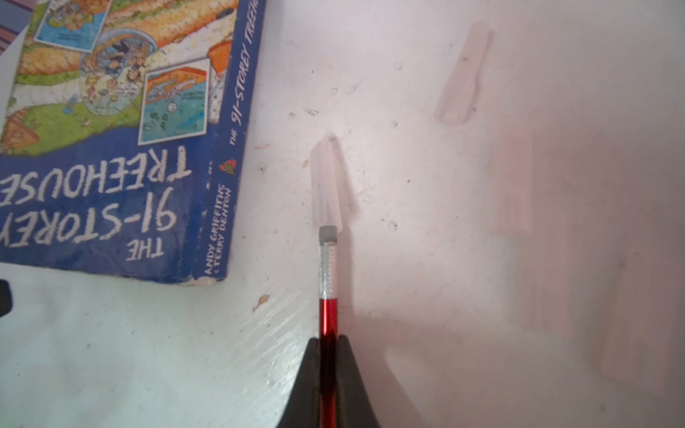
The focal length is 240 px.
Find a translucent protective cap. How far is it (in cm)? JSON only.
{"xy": [322, 162], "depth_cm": 11.9}
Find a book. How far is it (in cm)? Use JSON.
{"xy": [127, 115], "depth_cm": 12.3}
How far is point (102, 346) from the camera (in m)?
0.133
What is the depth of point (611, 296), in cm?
8.4
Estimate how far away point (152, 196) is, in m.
0.111
